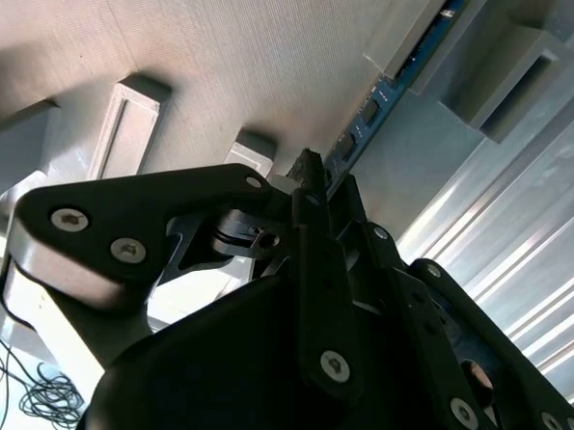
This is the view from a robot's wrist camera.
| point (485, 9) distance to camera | 131 mm |
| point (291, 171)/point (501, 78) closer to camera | point (501, 78) |
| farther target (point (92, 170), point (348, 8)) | point (92, 170) |
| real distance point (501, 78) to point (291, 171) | 81 mm |
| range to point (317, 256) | 92 mm |
